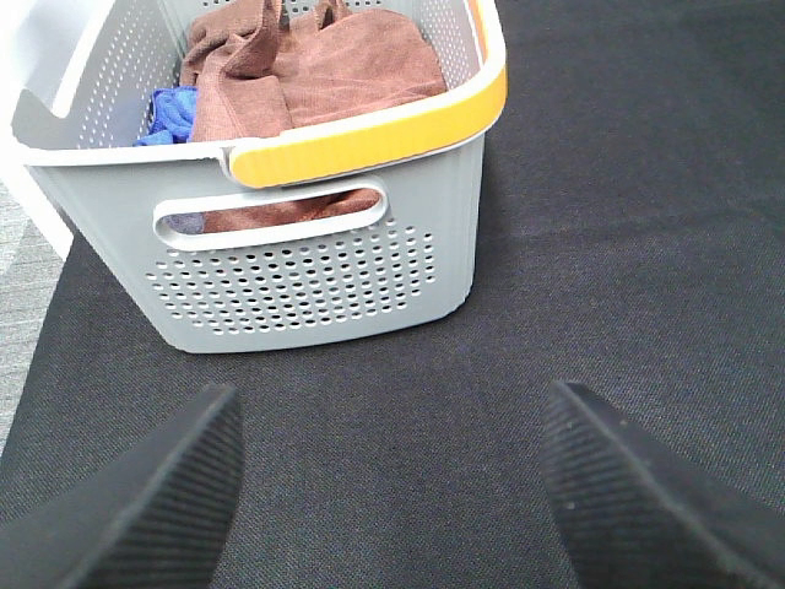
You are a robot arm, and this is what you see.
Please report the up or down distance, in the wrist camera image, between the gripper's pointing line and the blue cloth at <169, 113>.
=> 1.4 cm up.
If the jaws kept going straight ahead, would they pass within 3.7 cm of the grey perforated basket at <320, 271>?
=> No.
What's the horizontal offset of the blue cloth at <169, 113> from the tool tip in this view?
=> 17.2 cm to the left.
